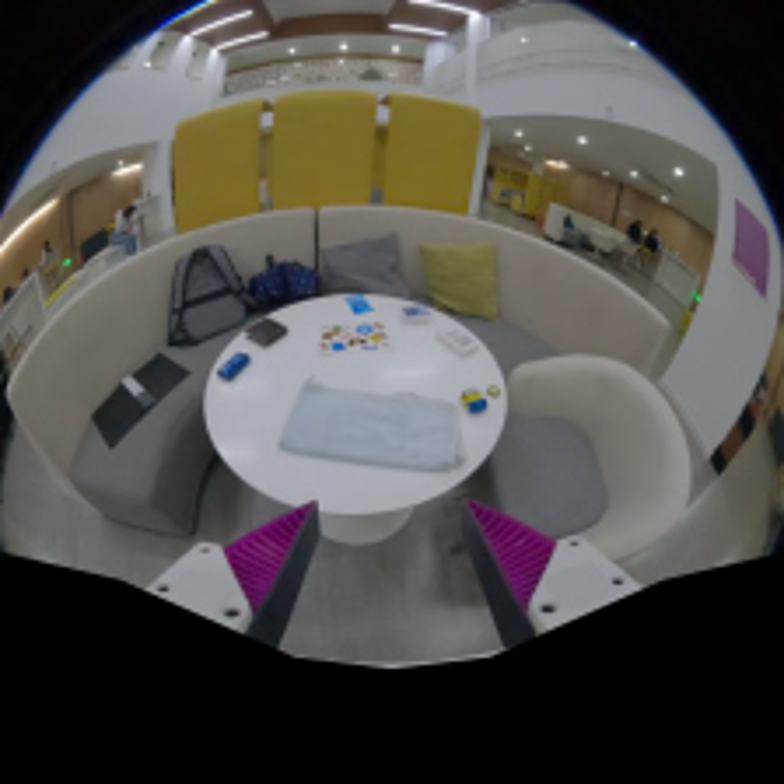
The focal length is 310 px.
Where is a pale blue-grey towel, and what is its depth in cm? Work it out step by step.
Position in the image: (372, 428)
Edge pixels: (287, 418), (461, 437)
Size in pixels = √((461 − 287)² + (437 − 418)²) = 175 px
Physical size ≈ 39.0 cm
Distance from the camera = focal length × physical size / size in pixels = 310 × 39.0 / 175 = 69.1 cm
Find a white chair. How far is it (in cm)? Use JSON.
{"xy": [603, 428], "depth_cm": 88.3}
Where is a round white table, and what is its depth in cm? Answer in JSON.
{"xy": [267, 435], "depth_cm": 63.1}
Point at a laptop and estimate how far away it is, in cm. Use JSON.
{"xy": [134, 407], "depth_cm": 87.9}
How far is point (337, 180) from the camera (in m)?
1.366
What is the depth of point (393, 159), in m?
1.345
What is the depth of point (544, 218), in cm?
574.7
